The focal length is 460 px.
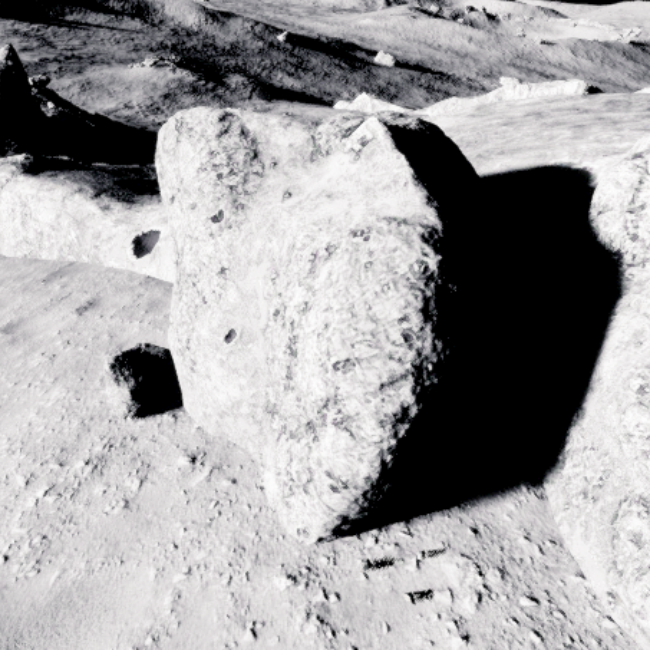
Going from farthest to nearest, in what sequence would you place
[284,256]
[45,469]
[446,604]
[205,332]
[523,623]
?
[45,469] → [205,332] → [284,256] → [446,604] → [523,623]

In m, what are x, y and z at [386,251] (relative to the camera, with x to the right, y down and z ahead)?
(0.31, -0.37, 2.23)

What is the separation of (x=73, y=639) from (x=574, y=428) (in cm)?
293

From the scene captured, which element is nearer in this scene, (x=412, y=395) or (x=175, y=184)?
(x=412, y=395)

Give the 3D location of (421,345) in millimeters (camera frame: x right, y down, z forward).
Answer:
(450, 88, 2109)

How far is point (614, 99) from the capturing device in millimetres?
5926

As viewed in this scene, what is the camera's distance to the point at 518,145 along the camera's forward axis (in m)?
4.73

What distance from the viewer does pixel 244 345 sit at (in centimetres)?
317

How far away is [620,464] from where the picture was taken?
2.17 metres

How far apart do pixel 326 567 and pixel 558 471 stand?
1.43m

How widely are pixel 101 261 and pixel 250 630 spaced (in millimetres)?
8264

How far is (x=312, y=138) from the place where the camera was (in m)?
3.09

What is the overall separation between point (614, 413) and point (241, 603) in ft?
7.09

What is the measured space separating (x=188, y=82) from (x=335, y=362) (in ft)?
178

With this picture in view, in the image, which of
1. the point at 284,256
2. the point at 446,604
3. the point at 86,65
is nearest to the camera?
the point at 446,604

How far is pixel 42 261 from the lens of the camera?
33.0 ft

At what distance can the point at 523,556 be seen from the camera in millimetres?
2368

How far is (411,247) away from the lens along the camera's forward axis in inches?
86.5

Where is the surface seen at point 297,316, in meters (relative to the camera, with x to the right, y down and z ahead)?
(-0.14, -0.05, 2.53)

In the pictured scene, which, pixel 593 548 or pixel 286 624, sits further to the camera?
pixel 286 624

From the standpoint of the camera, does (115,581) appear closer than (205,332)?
Yes

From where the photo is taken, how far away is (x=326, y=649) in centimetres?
223

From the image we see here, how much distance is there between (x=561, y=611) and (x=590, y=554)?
0.99 ft
